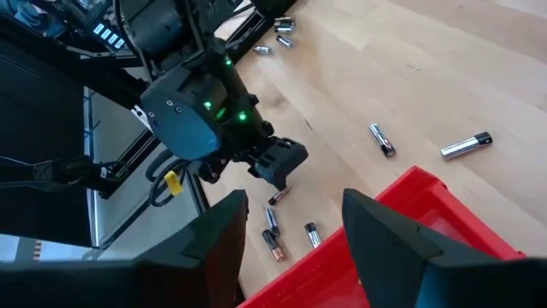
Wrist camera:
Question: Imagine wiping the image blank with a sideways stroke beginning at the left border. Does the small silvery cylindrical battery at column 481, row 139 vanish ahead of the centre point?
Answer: no

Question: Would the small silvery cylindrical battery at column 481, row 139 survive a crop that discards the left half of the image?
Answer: yes

